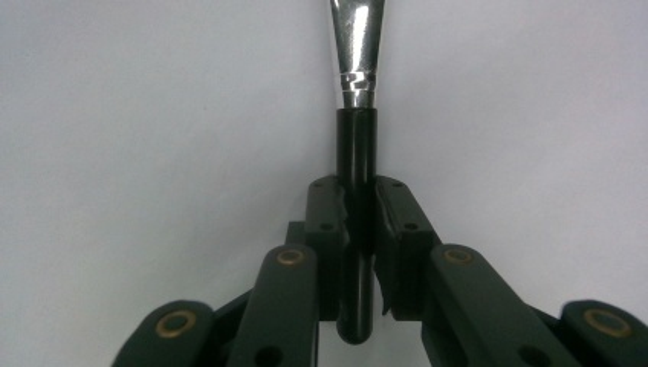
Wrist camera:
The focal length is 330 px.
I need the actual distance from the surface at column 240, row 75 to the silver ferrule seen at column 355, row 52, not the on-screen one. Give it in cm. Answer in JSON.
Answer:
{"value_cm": 4.0}
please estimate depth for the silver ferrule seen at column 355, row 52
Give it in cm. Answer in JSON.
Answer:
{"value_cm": 8.0}
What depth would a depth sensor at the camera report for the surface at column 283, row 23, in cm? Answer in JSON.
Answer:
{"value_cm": 10.2}
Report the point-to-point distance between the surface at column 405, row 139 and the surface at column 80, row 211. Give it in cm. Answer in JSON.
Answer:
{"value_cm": 10.5}
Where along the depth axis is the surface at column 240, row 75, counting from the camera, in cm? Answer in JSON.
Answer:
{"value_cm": 10.2}
